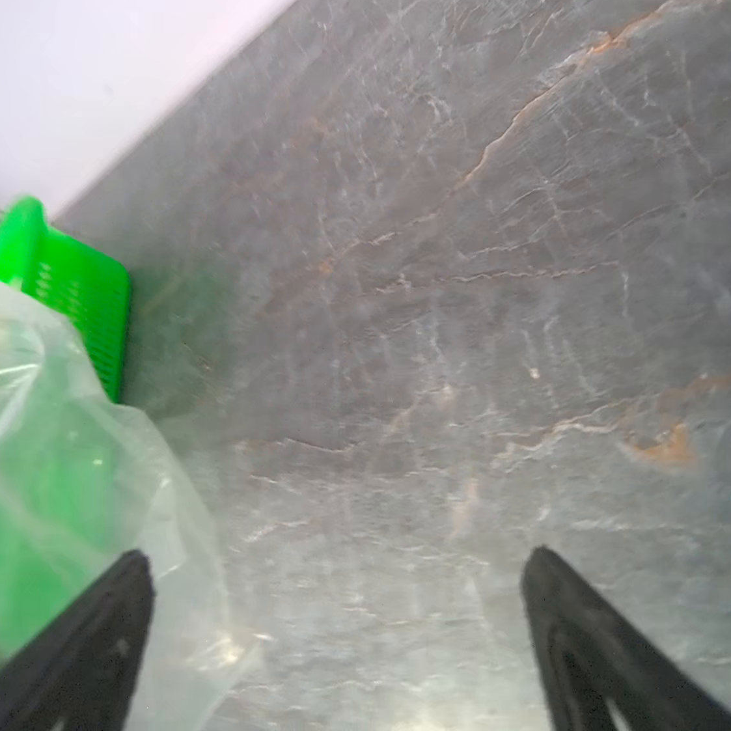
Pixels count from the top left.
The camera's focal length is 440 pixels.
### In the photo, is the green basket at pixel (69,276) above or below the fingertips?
above

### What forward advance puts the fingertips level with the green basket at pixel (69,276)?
29.3 centimeters

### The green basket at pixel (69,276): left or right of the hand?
left

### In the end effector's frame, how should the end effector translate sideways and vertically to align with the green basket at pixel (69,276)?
23.3 centimeters left and 4.3 centimeters down

